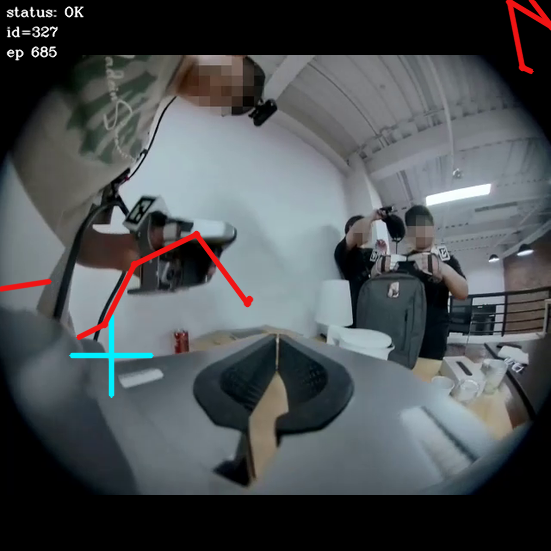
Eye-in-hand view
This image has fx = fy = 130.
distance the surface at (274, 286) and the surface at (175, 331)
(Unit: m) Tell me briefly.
The distance is about 0.527 meters.
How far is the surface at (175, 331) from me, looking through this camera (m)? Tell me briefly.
Approximately 0.440 meters.
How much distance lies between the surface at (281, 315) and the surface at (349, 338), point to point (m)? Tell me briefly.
I get 0.488 meters.
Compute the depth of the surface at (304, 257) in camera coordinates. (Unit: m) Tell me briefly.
The depth is 0.853 meters.
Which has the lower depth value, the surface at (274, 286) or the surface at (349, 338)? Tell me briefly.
Pretty sure it's the surface at (349, 338).
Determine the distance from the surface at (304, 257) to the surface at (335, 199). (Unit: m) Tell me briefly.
Roughly 0.828 meters in a straight line.
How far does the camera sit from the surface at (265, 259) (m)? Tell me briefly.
It's about 0.696 meters away.
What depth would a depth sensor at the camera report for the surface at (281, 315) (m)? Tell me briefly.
It's about 0.727 meters away.
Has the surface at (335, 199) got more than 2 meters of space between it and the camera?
No
